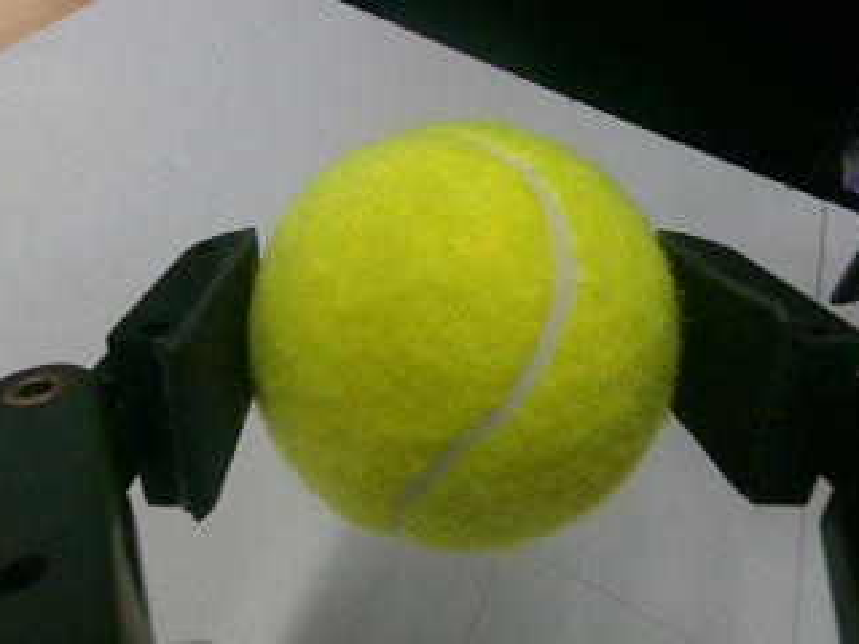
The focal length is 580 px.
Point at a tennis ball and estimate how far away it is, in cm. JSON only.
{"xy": [465, 304], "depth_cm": 7.5}
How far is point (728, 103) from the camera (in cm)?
74.9
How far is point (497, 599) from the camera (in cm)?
17.2
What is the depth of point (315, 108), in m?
0.294
